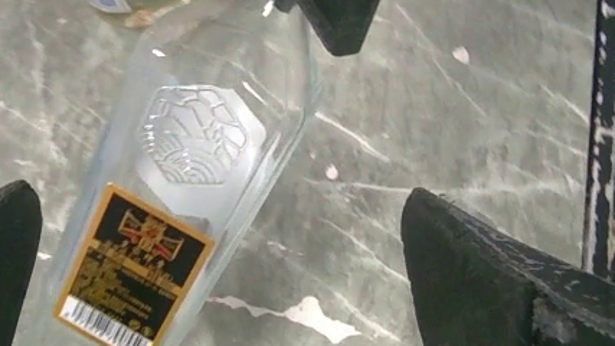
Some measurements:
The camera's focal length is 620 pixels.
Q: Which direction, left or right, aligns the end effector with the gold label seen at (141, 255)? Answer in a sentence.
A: The side of the gripper that the gold label seen at (141, 255) is on is the left.
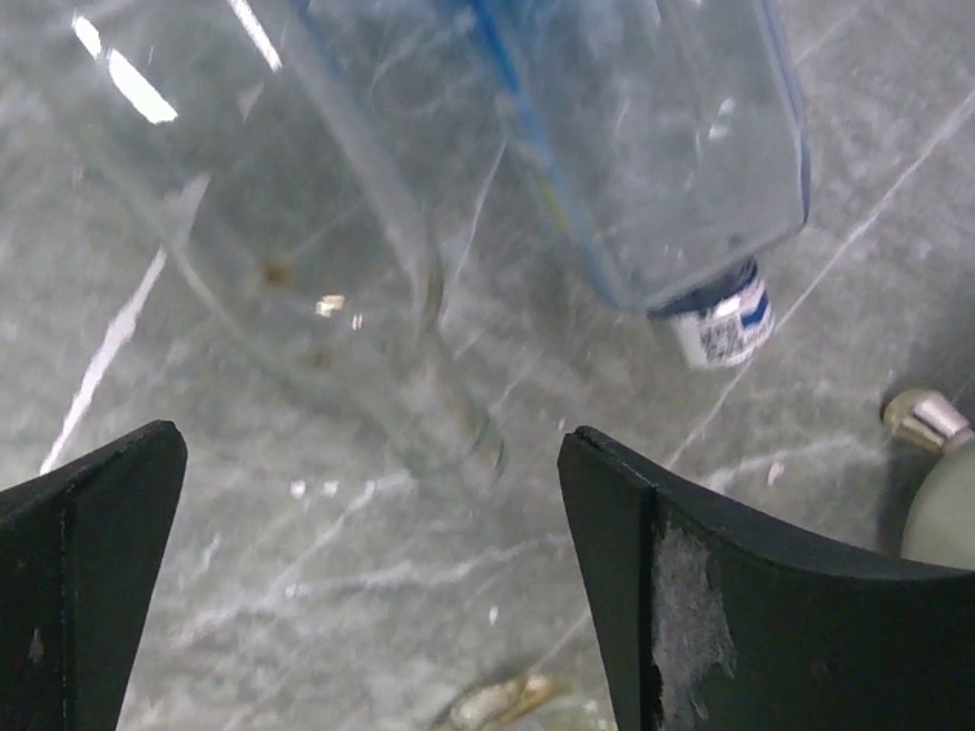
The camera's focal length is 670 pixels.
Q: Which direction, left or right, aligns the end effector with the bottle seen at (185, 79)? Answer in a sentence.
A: The side of the gripper that the bottle seen at (185, 79) is on is the left.
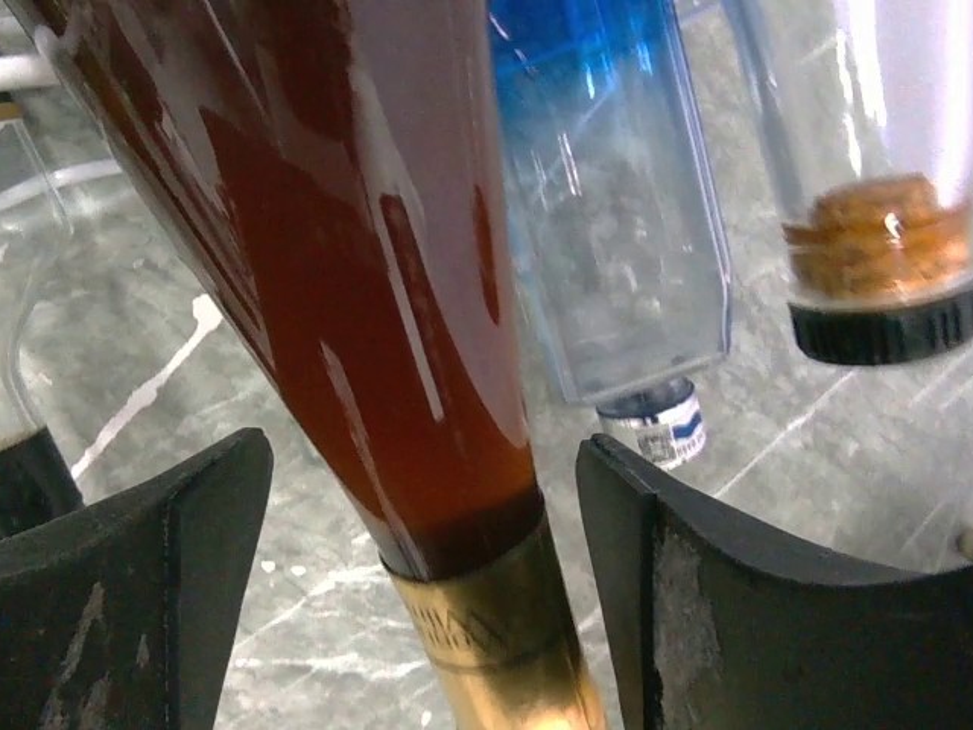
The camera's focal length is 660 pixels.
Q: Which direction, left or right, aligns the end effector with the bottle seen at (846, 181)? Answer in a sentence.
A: The side of the gripper that the bottle seen at (846, 181) is on is the right.
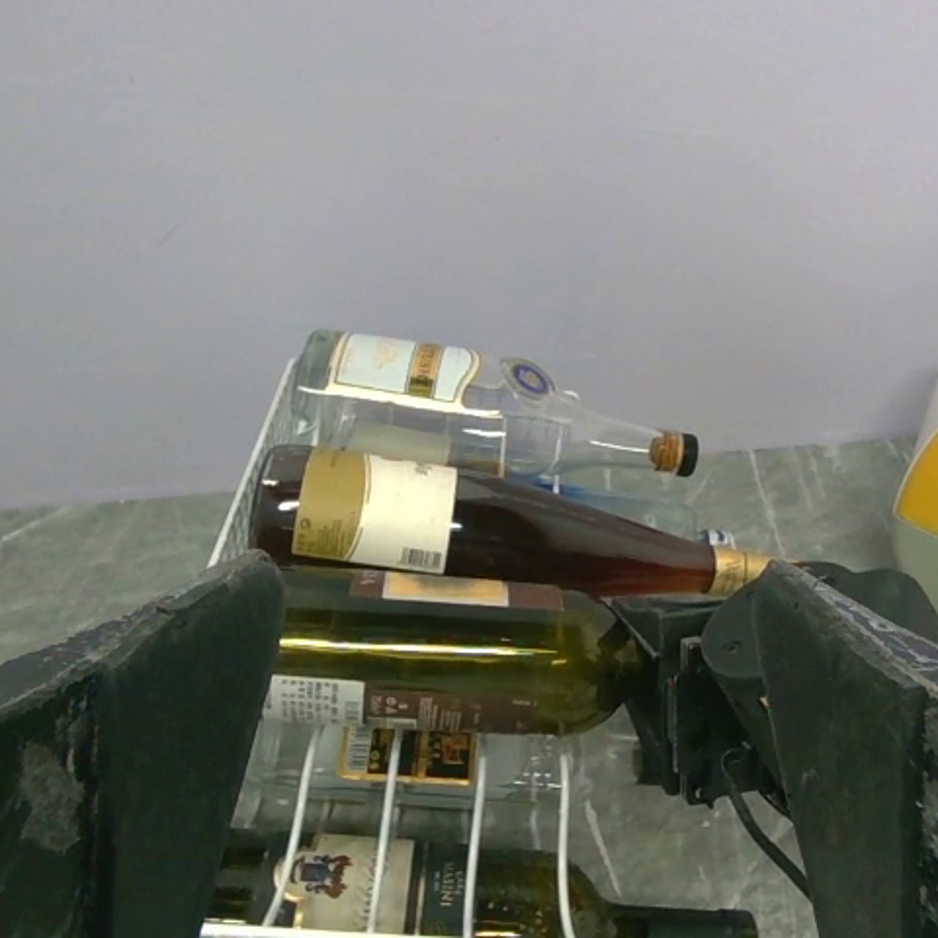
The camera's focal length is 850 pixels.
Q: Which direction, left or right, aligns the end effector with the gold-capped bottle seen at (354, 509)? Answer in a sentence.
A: The side of the gripper that the gold-capped bottle seen at (354, 509) is on is the left.
